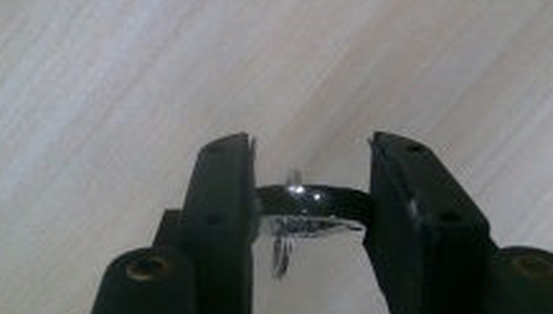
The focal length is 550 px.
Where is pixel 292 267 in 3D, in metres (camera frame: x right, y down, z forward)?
(0.005, 0.037, 0.188)

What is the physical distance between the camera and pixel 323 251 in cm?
18.8

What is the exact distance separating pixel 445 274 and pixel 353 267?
11.5cm

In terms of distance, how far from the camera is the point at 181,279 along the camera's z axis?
6.8 centimetres

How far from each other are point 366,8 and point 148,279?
0.135m

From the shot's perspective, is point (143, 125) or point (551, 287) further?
point (143, 125)

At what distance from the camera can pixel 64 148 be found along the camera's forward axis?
0.174 m

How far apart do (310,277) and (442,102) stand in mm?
74

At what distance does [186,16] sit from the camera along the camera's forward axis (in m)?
0.173

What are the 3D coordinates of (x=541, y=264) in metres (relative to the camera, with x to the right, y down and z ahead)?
(0.035, 0.014, 0.074)

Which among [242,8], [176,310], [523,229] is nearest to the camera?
[176,310]

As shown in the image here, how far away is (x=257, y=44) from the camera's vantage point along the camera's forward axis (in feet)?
0.578

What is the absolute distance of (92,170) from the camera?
176 mm

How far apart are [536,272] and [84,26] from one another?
14.6 centimetres

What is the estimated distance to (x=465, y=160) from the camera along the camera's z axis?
7.44 inches

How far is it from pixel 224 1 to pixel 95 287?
0.103m

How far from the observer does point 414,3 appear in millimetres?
180

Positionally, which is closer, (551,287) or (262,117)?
(551,287)

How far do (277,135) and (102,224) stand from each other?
0.210ft

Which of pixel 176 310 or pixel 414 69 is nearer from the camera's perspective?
pixel 176 310

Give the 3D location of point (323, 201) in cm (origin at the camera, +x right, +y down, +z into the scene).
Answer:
(0.9, 0.8, 10.6)

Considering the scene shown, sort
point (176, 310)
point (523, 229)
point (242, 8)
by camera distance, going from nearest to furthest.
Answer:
point (176, 310) → point (242, 8) → point (523, 229)

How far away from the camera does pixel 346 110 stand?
0.182 m
